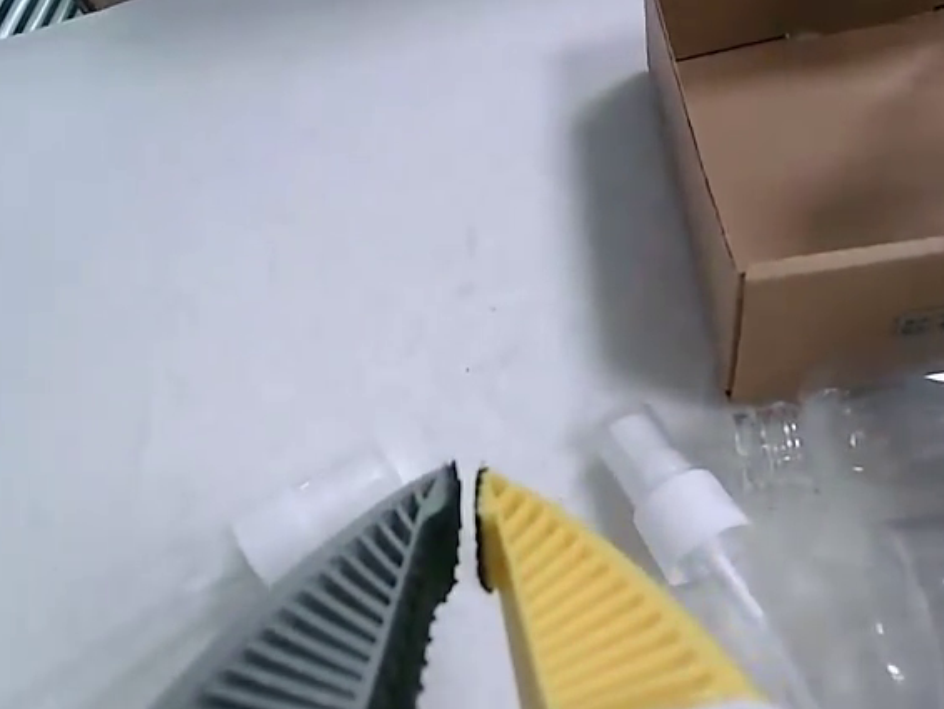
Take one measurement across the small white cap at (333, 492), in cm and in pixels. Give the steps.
Actual span ≈ 4.3 cm
Opposite edges: (245, 559), (382, 456)
Span in the image = √((382 - 245)² + (559 - 456)²) = 171 px
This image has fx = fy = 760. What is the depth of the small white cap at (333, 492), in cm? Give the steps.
Depth = focal length × actual span / span in the image = 760 × 4.3 / 171 = 19.1 cm
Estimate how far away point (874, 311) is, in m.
0.160
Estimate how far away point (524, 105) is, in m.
0.269
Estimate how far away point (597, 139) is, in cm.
25.4
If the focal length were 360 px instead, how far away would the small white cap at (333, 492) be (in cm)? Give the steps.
Depth = focal length × actual span / span in the image = 360 × 4.3 / 171 = 9.1 cm
